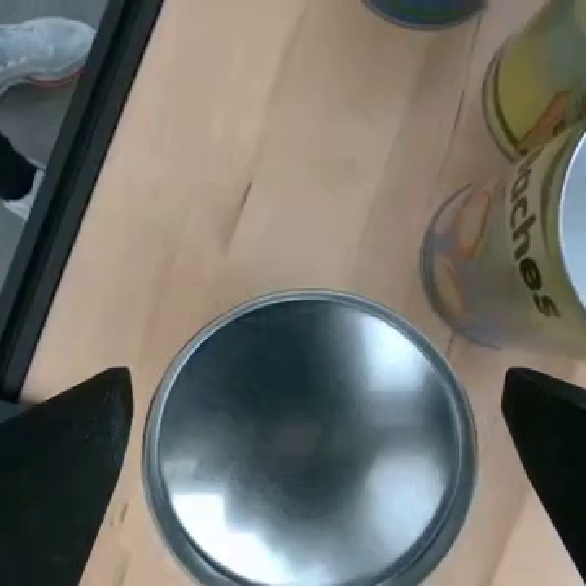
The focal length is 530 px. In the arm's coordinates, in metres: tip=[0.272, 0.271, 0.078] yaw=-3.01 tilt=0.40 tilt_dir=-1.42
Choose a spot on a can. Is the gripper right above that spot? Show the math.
Can: pixel (310, 438)
Going straight down, the gripper lands at: (328, 385)
Error right in the image ≈ -0.004 m
Error up in the image ≈ -0.012 m
Image right, in the arm's axes = (cos(yaw), sin(yaw)) = (cos(-3.01), sin(-3.01)) = (-0.991, -0.131)
Image up, in the arm's axes = (-sin(yaw), cos(yaw)) = (0.131, -0.991)
Move = error right × image right + error up × image up = -0.004 × (-0.991, -0.131) + (-0.012) × (0.131, -0.991) = (0.002, 0.012) m
New position = tip + move = (0.272, 0.271) + (0.002, 0.012) = (0.274, 0.283) m
Length of the move = √(0.002² + 0.012²) = 0.012 m
Lined up (within 0.02 m)? 0.012 < 0.02, so yes
